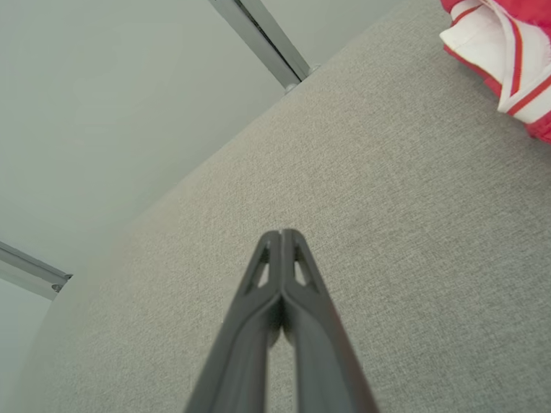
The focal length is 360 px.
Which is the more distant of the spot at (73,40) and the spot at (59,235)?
spot at (59,235)

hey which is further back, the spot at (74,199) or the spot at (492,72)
spot at (74,199)

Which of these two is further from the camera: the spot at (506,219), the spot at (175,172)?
spot at (175,172)

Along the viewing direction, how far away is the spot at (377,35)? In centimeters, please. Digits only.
40.0

